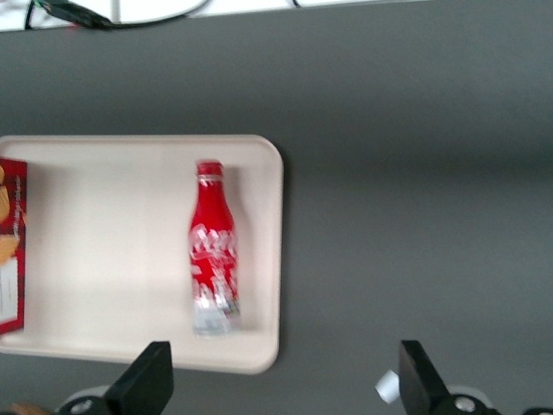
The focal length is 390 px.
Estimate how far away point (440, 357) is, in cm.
42.9
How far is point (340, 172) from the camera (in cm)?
44.9
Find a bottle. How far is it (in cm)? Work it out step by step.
Pixel: (213, 234)
Edges: (209, 159), (216, 335)
Size in the image = √((216 - 209)² + (335 - 159)²) = 176 px
Actual size ≈ 19.5 cm
Depth = focal length · actual size / size in the image = 390 · 19.5 / 176 = 43.2 cm
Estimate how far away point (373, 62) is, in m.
0.448
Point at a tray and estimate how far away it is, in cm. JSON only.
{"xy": [112, 199], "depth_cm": 47.8}
